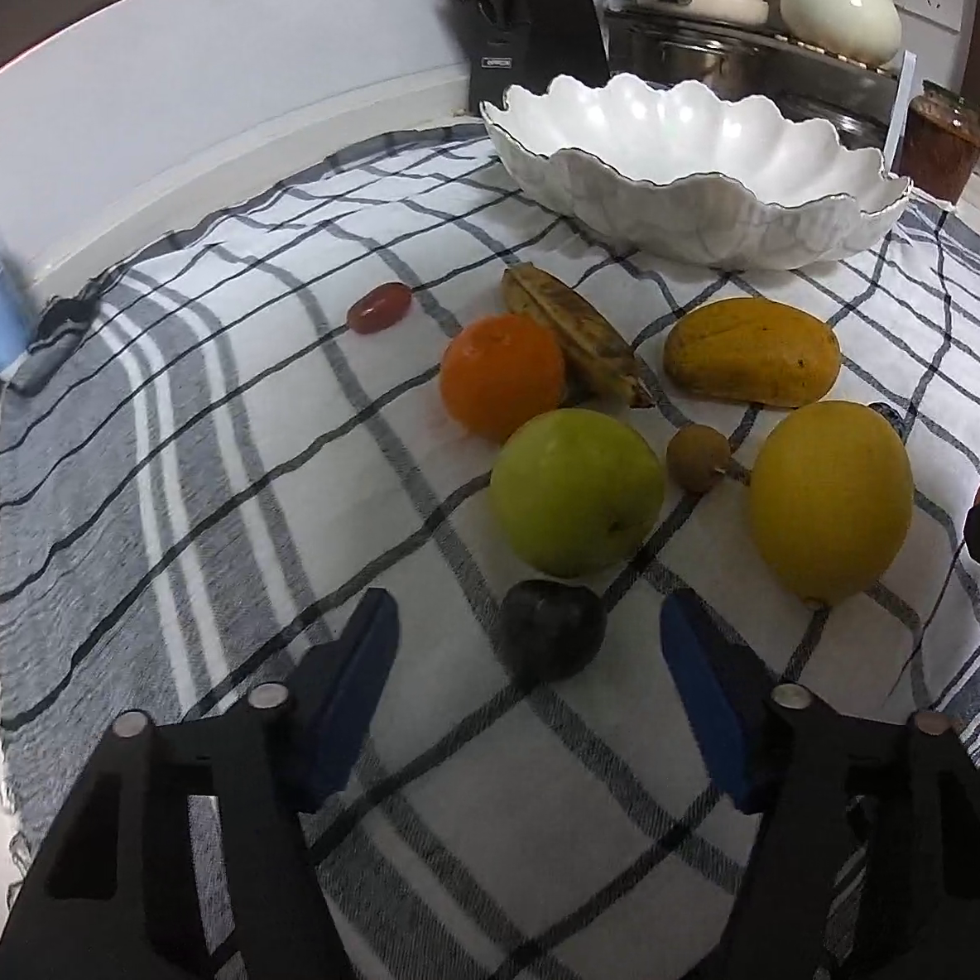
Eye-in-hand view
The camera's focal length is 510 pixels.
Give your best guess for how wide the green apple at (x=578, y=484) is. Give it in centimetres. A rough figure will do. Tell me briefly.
For the green apple at (x=578, y=484), the width is 5 centimetres.
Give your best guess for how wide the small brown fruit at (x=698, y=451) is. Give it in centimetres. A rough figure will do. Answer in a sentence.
For the small brown fruit at (x=698, y=451), the width is 2 centimetres.
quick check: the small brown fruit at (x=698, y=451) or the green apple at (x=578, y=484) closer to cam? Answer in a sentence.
Of the small brown fruit at (x=698, y=451) and the green apple at (x=578, y=484), the shallower in depth is the green apple.
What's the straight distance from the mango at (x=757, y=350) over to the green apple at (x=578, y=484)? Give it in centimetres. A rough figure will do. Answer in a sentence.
The distance from the mango at (x=757, y=350) to the green apple at (x=578, y=484) is 10 centimetres.
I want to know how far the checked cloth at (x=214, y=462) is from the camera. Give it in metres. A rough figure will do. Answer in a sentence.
The range from the camera to the checked cloth at (x=214, y=462) is 0.19 metres.
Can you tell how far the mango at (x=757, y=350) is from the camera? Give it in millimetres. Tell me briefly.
The mango at (x=757, y=350) is at a depth of 175 millimetres.
